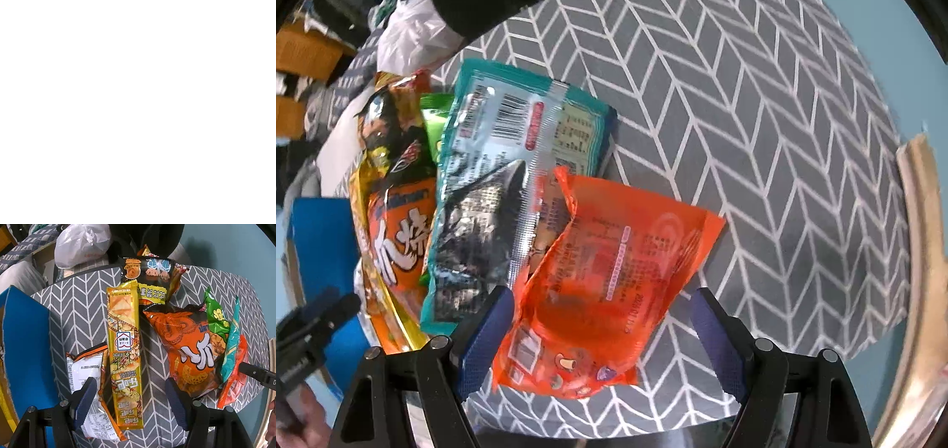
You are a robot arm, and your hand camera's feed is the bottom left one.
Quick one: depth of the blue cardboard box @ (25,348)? 11.3 centimetres.
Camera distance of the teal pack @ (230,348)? 14.5 centimetres.
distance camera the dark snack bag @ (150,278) 16.0 centimetres.
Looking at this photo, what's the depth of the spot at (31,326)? 13.3 centimetres.
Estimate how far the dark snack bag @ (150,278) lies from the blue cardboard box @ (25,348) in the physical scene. 19.8 centimetres.
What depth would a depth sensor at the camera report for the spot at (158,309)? 16.0 centimetres.
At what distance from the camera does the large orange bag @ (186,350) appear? 13.5 centimetres.
